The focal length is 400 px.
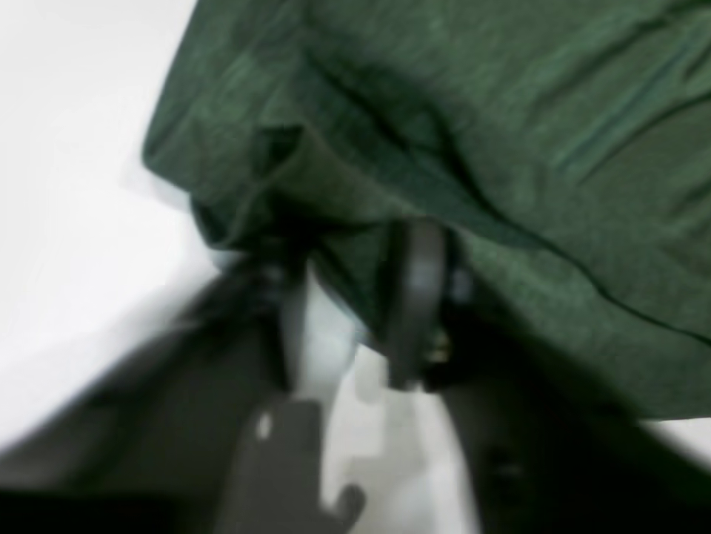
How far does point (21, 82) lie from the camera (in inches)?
3.79

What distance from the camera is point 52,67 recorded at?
99 mm

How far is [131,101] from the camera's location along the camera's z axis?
10.5 cm

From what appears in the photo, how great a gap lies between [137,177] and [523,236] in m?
0.121

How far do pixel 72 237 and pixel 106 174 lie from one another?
1.7 centimetres

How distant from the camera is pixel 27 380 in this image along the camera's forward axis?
95mm

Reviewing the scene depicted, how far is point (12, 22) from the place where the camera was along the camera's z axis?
0.096 metres

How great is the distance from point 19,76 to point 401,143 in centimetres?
10.1

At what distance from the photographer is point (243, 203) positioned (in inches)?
4.17

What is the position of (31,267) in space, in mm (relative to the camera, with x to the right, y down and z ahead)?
(-76, 0, 95)

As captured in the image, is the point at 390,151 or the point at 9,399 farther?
the point at 390,151

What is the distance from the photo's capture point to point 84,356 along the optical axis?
10.0 centimetres

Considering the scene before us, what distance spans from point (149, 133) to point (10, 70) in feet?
0.105

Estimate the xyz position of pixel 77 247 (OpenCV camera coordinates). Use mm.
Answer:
(-68, -5, 99)

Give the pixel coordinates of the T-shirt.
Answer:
(548, 186)

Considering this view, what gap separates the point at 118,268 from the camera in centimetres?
10.2
